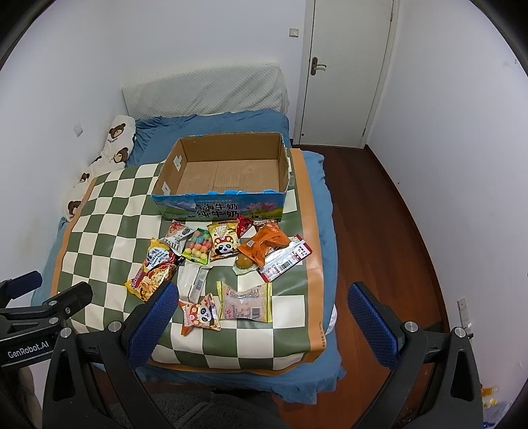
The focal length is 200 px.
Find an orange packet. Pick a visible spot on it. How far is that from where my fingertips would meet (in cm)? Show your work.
Where the fingertips would meet: at (264, 281), depth ≈ 12.9 cm
Orange packet: at (264, 246), depth ≈ 47.2 cm
Ahead = object depth - fingertip depth = 47.2 - 12.9 = 34.3 cm
Right of the fingertips ≈ 0.2 cm
Down from the fingertips ≈ 1.3 cm
Straight-line distance = √(ahead² + right² + down²) = √(34.3² + 0.2² + 1.3²) = 34.3 cm
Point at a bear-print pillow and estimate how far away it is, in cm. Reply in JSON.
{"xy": [109, 155], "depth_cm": 117.5}
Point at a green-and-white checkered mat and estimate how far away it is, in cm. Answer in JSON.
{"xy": [109, 211], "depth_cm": 54.9}
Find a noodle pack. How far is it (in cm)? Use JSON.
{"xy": [153, 269], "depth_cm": 44.7}
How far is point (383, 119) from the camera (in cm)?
164.5
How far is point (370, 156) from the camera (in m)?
2.067
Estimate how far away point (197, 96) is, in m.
1.513
